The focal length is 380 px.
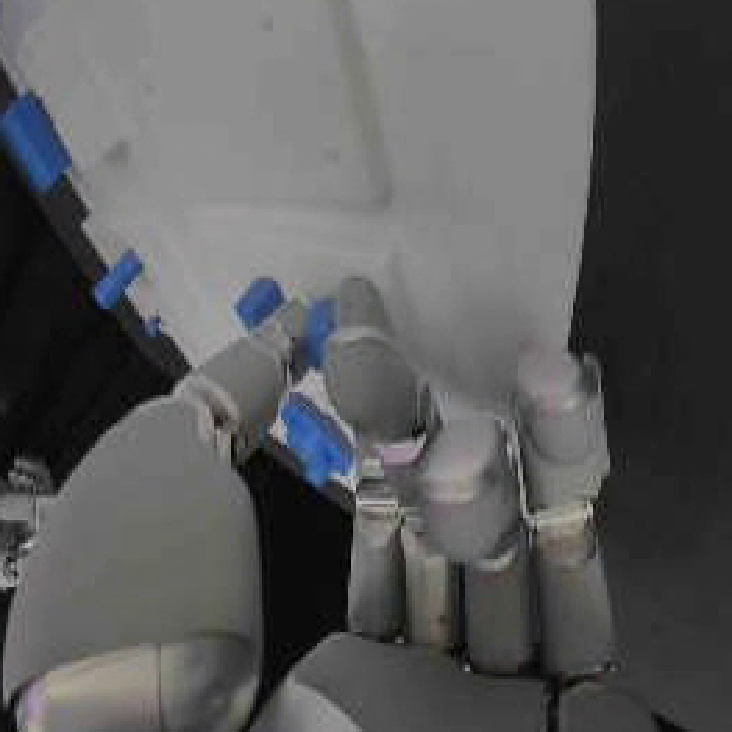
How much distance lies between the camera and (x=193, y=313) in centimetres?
25.1

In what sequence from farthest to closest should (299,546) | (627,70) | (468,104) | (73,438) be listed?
(73,438)
(299,546)
(468,104)
(627,70)

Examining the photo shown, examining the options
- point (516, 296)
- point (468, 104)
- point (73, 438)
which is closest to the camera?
point (468, 104)

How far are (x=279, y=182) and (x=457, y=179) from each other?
55 mm

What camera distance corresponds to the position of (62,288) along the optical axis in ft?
2.754

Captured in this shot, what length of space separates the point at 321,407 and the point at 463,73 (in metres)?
0.181

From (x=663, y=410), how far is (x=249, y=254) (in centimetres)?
16.0

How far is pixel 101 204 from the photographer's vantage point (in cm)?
25.5

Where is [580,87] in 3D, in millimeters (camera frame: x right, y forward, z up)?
(39, 57, 42)

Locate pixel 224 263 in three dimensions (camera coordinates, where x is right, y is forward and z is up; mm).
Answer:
(-70, 180, 42)

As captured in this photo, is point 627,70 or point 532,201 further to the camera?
point 532,201

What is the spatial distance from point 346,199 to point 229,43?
0.155 ft

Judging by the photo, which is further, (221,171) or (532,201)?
(221,171)

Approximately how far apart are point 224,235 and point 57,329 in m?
1.094

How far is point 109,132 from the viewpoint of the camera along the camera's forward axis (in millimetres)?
154

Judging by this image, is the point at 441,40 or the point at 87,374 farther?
the point at 87,374

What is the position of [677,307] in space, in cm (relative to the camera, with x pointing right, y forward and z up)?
(7.2, 7.1, 1.3)

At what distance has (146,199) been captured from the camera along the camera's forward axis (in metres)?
0.190

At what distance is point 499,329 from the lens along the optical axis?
4.18 inches

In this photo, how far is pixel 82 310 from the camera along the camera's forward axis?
920 millimetres

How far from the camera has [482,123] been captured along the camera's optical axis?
0.073 m

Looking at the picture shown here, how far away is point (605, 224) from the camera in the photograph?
0.074 meters
